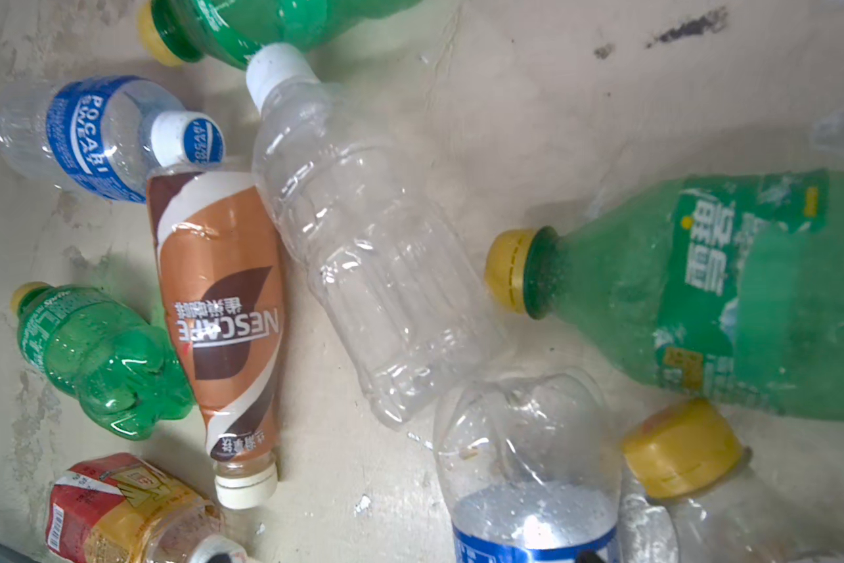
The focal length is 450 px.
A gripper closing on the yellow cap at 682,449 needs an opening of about 2.9 cm.
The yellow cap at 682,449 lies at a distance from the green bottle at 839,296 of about 5.1 cm.
